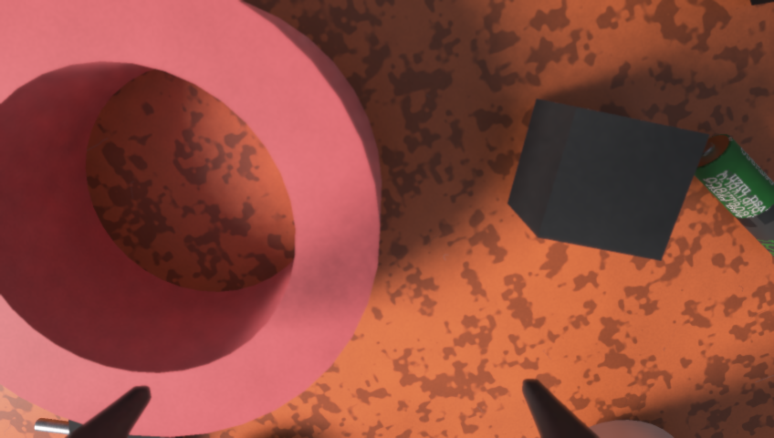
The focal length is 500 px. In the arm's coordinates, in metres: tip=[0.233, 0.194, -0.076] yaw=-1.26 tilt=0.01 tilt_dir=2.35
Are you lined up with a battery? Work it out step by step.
Battery: at (739, 186)
Going straight down, the gripper lands at: (344, 341)
Error right in the image ≈ 0.116 m
Error up in the image ≈ 0.031 m
Image right, in the arm's axes = (cos(yaw), sin(yaw)) = (cos(-1.26), sin(-1.26)) = (0.306, -0.952)
Image up, in the arm's axes = (-sin(yaw), cos(yaw)) = (0.952, 0.306)
Move = error right * image right + error up * image up = 0.116 * (0.306, -0.952) + 0.031 * (0.952, 0.306) = (0.065, -0.101) m
New position = tip + move = (0.233, 0.194) + (0.065, -0.101) = (0.298, 0.093) m
Distance to move = sqrt(0.065^2 + (-0.101)^2) = 0.120 m
Lined up (within 0.02 m)? 0.120 >= 0.02, so no
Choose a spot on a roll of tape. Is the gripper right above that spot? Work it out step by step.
Roll of tape: at (123, 312)
Going straight down, the gripper lands at: (344, 341)
Error right in the image ≈ -0.067 m
Error up in the image ≈ -0.004 m
Image right, in the arm's axes = (cos(yaw), sin(yaw)) = (cos(-1.26), sin(-1.26)) = (0.306, -0.952)
Image up, in the arm's axes = (-sin(yaw), cos(yaw)) = (0.952, 0.306)
Move = error right * image right + error up * image up = -0.067 * (0.306, -0.952) + (-0.004) * (0.952, 0.306) = (-0.024, 0.063) m
New position = tip + move = (0.233, 0.194) + (-0.024, 0.063) = (0.209, 0.257) m
Distance to move = sqrt((-0.024)^2 + 0.063^2) = 0.067 m
Lined up (within 0.02 m)? 0.067 >= 0.02, so no
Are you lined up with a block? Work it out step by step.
Block: at (603, 179)
Going straight down, the gripper lands at: (344, 341)
Error right in the image ≈ 0.066 m
Error up in the image ≈ 0.038 m
Image right, in the arm's axes = (cos(yaw), sin(yaw)) = (cos(-1.26), sin(-1.26)) = (0.306, -0.952)
Image up, in the arm's axes = (-sin(yaw), cos(yaw)) = (0.952, 0.306)
Move = error right * image right + error up * image up = 0.066 * (0.306, -0.952) + 0.038 * (0.952, 0.306) = (0.056, -0.051) m
New position = tip + move = (0.233, 0.194) + (0.056, -0.051) = (0.289, 0.143) m
Distance to move = sqrt(0.056^2 + (-0.051)^2) = 0.076 m
Lined up (within 0.02 m)? 0.076 >= 0.02, so no
